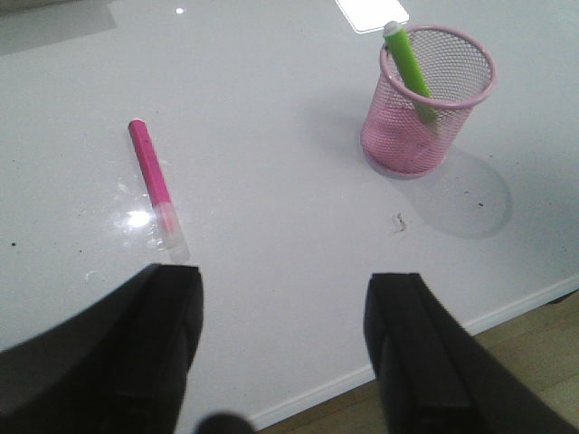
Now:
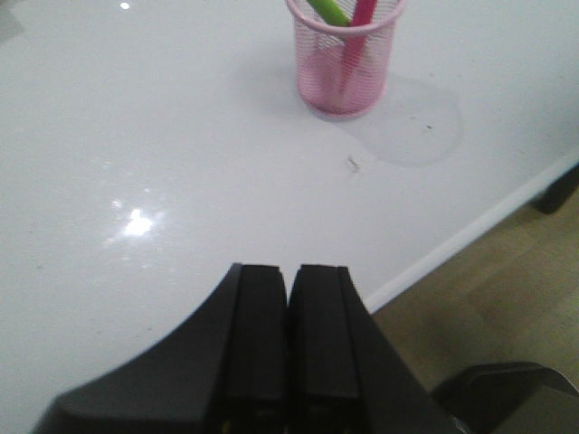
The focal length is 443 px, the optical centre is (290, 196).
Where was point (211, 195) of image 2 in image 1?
[260, 220]
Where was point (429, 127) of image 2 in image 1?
[480, 204]
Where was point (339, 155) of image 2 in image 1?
[388, 211]
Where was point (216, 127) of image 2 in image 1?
[277, 155]
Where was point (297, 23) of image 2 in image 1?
[382, 79]
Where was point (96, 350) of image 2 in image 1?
hidden
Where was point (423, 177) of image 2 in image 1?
[465, 251]
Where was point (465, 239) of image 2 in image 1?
[496, 321]
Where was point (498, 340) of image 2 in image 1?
hidden
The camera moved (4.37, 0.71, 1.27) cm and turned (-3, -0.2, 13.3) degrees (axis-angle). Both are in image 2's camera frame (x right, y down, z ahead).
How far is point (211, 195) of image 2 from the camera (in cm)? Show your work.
Match in image 1: (260, 220)
Lens distortion: small
With the camera's turn undone = (260, 220) rotated by (3, 0.2, -13.3) degrees = (265, 203)
Parallax in x = 265 − 211 = 54 px
Pixels from centre = 265 − 290 = -25 px
Depth = (focal length × move right − pixels from centre × move ahead) / parallax = (443 × 4.37 − (-25) × 1.27) / 54 = (1935.91 − (-31.75)) / 54 = 1967.66 / 54 = 36.4 cm
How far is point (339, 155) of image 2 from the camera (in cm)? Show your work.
Match in image 1: (388, 211)
Lens distortion: small
With the camera's turn undone = (388, 211) rotated by (3, 0.2, -13.3) degrees = (388, 165)
Parallax in x = 388 − 339 = 49 px
Pixels from centre = 388 − 290 = 98 px
Depth = (focal length × move right − pixels from centre × move ahead) / parallax = (443 × 4.37 − 98 × 1.27) / 49 = (1935.91 − 124.46) / 49 = 1811.45 / 49 = 37.0 cm
